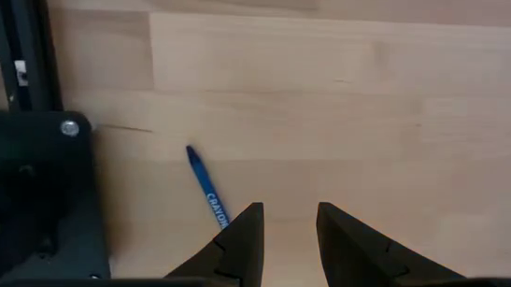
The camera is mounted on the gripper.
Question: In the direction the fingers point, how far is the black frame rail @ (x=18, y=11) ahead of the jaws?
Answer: Approximately 8.7 cm.

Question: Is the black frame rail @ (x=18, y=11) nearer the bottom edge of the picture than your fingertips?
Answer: No.

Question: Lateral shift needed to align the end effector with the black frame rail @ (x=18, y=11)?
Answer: 14.4 cm to the left.

